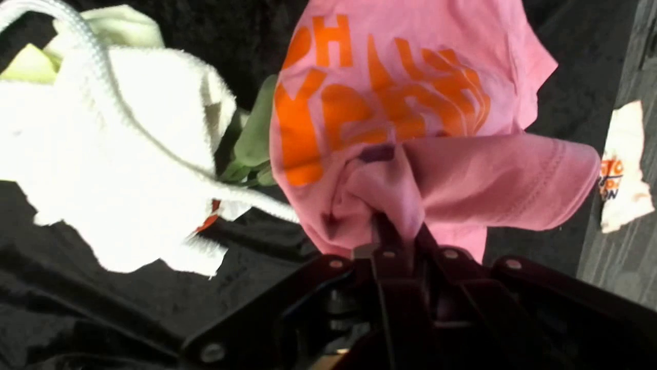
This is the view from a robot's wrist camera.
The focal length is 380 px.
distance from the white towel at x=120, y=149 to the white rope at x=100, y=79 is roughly 5.1 centimetres
